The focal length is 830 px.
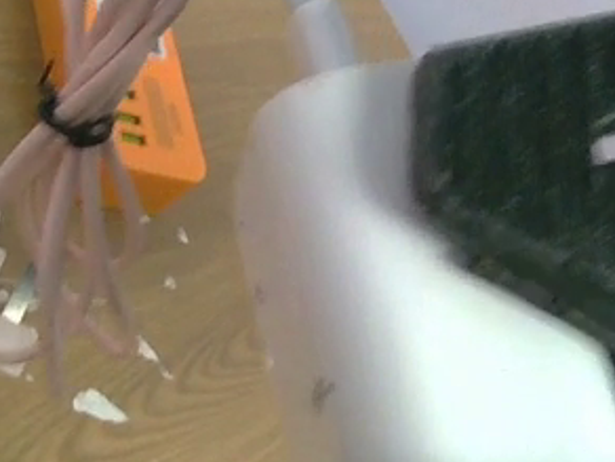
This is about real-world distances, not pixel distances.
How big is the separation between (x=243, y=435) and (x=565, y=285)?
0.296 m

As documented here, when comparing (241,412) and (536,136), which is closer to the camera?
(536,136)

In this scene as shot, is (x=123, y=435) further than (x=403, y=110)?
Yes

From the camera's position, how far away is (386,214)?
2.81 inches

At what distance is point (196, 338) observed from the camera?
1.154 feet

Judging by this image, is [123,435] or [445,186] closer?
[445,186]

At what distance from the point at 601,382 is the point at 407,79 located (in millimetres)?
31

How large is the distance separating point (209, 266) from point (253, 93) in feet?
0.422

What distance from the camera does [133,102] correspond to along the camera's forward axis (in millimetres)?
342

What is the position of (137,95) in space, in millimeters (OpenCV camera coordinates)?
(-69, -55, 346)

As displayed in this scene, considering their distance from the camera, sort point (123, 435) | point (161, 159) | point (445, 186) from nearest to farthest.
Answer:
point (445, 186)
point (123, 435)
point (161, 159)

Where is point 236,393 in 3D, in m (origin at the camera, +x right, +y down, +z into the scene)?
(-0.030, 0.070, 0.355)

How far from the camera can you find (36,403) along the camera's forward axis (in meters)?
0.285

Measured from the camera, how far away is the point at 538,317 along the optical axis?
69mm

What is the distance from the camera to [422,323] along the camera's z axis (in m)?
0.069

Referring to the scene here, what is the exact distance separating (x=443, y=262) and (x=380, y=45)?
1.857ft

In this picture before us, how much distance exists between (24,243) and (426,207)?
267mm

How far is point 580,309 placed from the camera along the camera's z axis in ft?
0.220

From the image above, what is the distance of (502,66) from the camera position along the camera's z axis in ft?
0.227

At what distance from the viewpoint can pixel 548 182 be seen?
0.066 metres

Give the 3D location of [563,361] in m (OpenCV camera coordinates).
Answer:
(0.022, 0.011, 0.068)

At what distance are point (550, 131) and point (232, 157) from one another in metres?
0.365

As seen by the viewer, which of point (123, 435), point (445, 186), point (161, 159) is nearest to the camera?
point (445, 186)
